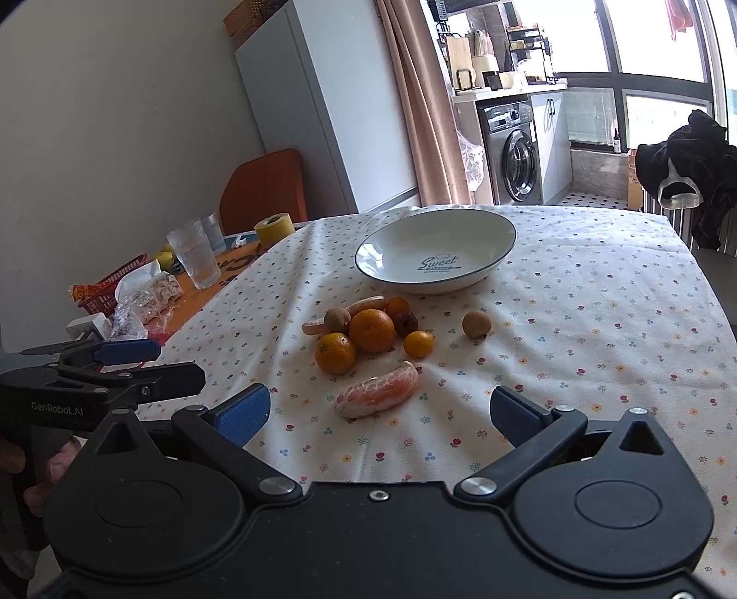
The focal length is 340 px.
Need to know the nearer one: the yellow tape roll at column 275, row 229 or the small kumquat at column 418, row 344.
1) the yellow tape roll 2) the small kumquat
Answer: 2
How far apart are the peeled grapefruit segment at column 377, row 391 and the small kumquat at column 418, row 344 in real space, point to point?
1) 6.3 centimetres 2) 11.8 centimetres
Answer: 1
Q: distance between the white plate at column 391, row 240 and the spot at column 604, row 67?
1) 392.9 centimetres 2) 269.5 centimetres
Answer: 2
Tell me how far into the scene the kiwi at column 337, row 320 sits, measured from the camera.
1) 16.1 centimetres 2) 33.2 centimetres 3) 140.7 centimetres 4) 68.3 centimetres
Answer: 2
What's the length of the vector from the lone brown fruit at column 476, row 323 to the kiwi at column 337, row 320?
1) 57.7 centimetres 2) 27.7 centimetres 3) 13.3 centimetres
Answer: 3
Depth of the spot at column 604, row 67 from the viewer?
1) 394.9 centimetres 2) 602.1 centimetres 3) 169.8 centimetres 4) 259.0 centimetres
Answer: 3
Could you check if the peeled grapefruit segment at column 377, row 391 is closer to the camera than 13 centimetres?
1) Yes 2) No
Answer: 2
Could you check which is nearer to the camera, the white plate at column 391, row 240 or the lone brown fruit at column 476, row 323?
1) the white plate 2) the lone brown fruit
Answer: 2
